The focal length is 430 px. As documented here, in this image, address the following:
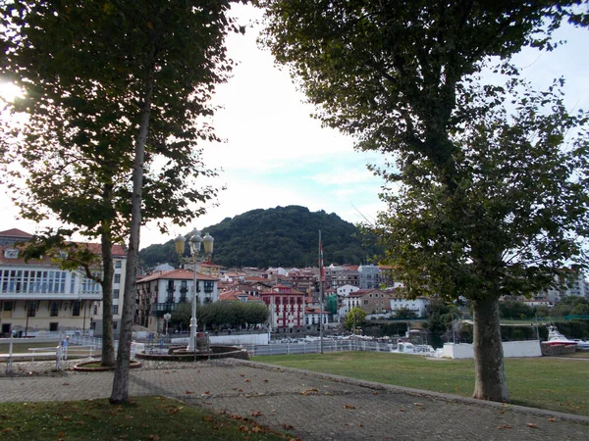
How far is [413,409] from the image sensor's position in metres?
7.34

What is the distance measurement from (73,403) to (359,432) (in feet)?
15.1

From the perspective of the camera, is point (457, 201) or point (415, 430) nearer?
point (415, 430)

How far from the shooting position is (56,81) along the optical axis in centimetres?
808

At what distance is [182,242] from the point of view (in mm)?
15633

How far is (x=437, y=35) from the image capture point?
9.77 meters

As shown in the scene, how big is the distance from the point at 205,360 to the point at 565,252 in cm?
1113

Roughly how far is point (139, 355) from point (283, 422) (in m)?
11.0

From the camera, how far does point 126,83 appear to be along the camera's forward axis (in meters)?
8.45

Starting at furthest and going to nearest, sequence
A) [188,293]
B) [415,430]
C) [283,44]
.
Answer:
1. [188,293]
2. [283,44]
3. [415,430]

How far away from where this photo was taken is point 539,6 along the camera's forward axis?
8594 mm

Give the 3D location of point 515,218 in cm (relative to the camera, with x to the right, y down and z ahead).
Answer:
(443, -5, 853)

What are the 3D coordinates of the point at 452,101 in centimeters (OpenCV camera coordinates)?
(352, -267, 953)

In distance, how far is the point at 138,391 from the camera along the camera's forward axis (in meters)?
8.46

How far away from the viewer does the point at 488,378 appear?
8797mm

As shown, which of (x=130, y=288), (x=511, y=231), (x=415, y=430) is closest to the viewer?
(x=415, y=430)

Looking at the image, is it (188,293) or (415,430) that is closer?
(415,430)

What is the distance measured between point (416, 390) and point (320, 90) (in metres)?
7.93

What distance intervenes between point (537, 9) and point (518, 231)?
180 inches

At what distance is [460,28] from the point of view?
9.53m

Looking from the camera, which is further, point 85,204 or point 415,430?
point 85,204

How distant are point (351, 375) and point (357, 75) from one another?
8.44 m

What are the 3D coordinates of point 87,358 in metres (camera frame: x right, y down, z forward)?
(-8.29, 5.53, 17.11)
